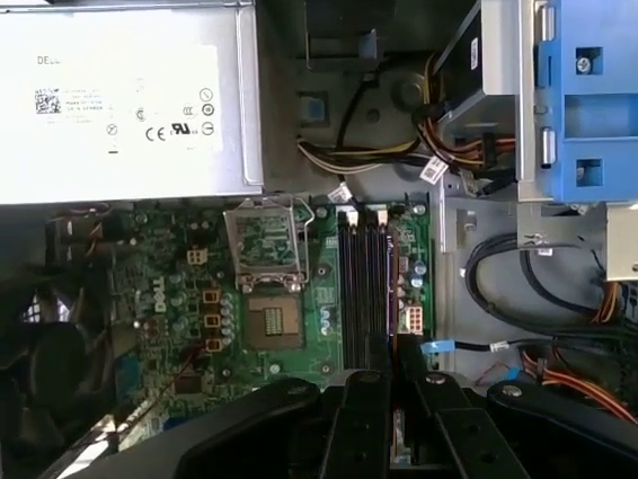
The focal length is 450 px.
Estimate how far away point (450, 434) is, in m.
0.089
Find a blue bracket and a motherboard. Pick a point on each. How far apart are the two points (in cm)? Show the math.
Blue bracket: at (597, 85), depth ≈ 17.1 cm
Motherboard: at (246, 294), depth ≈ 32.8 cm
Gap across the image ≈ 20.5 cm
Depth gap = 32.8 − 17.1 = 15.7 cm
Total distance = √(gap across the image² + depth gap²) = √(20.5² + 15.7²) = 25.8 cm
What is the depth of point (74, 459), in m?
0.291
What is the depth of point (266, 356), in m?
0.333
